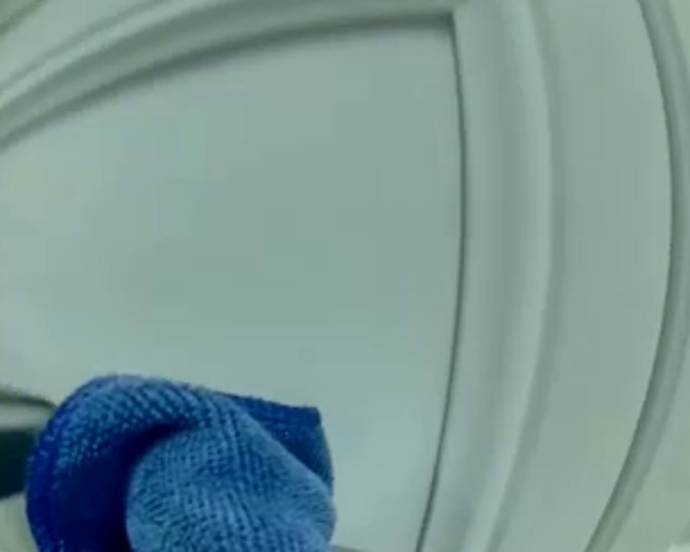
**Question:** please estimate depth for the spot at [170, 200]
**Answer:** 9.5 cm or so.

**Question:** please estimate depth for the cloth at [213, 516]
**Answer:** 5.2 cm or so.

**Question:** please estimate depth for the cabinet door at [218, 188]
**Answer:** 9.3 cm or so.

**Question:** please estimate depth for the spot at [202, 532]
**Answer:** 5.0 cm or so.

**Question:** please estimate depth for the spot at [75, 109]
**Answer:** 9.5 cm or so.

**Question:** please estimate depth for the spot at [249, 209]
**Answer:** 9.2 cm or so.

